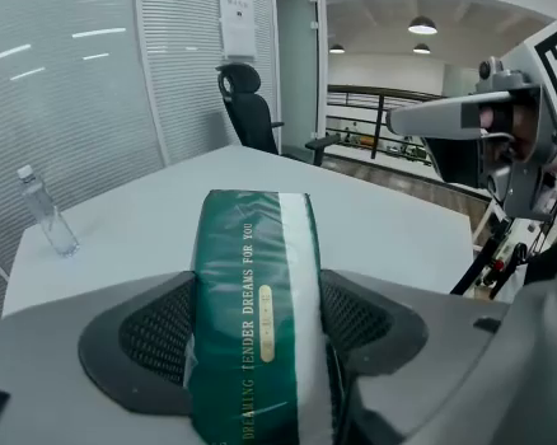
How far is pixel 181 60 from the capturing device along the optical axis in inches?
27.58

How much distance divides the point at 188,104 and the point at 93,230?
85.1cm

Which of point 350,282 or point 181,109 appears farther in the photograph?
point 181,109

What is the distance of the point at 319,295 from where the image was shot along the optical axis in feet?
0.308

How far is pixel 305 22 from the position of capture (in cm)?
140.7

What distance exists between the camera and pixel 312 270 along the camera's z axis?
0.100 metres

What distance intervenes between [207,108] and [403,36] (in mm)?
4830

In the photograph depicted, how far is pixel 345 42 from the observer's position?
2.809m

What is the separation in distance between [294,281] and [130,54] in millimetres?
1104

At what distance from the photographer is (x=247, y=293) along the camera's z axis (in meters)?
0.091

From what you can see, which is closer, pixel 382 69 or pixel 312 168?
pixel 312 168

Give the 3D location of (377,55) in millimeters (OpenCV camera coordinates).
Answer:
(2311, -3482, 2994)

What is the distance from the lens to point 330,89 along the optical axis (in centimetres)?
214.5

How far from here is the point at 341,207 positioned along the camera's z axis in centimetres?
49.2

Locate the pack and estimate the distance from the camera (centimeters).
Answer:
[253,329], 8.2 centimeters

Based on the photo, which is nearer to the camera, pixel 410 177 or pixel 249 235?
pixel 249 235

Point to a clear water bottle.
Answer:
(47, 210)

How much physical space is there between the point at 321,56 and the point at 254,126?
178.2 centimetres

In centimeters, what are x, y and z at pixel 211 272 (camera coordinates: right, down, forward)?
(-3.3, 2.6, 9.4)
